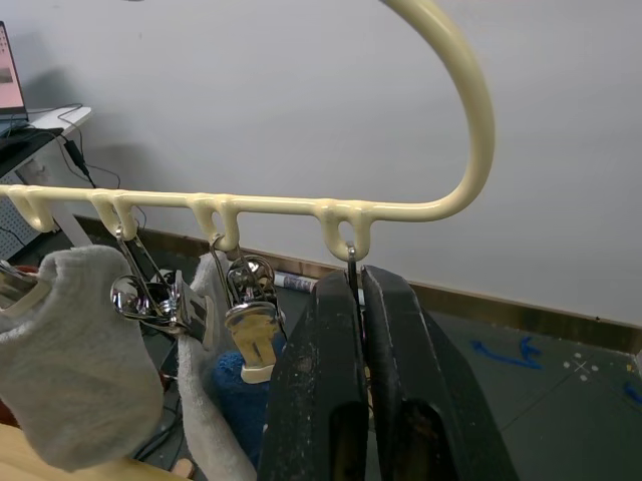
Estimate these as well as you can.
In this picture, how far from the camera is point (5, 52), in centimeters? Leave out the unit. 92.3
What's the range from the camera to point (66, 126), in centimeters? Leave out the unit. 96.2
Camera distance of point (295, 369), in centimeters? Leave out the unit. 6.5
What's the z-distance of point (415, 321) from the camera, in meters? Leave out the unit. 0.072
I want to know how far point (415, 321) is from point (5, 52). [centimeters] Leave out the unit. 123.8
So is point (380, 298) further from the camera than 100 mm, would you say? no
